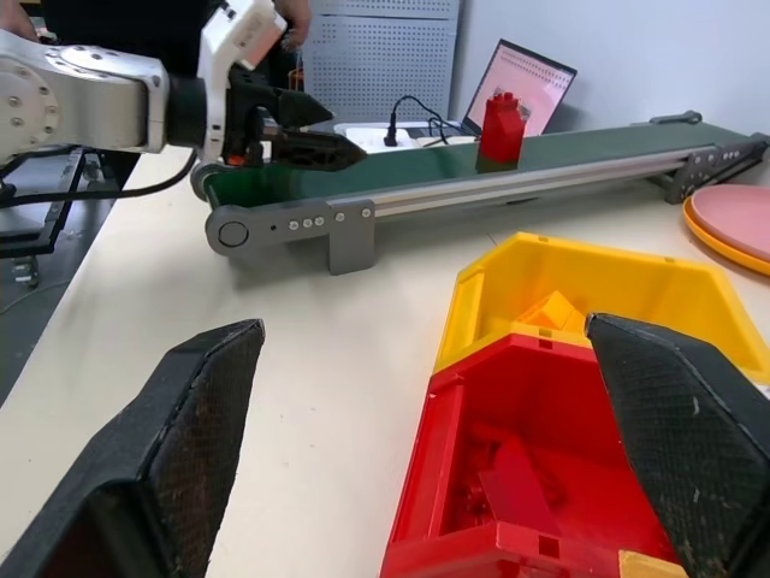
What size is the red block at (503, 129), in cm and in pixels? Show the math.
True size ≈ 7.1 cm
Endpoints: (497, 162), (510, 93)
Size in pixels = √((510 − 497)² + (162 − 93)²) = 70 px
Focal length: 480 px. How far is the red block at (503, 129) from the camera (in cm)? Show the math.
Distance from the camera = focal length × true size / size in pixels = 480 × 7.1 / 70 = 48.7 cm
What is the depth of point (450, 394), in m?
0.26
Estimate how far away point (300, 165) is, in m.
0.37
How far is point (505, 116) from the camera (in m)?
0.49
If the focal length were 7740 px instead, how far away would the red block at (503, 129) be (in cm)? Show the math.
Distance from the camera = focal length × true size / size in pixels = 7740 × 7.1 / 70 = 785.1 cm
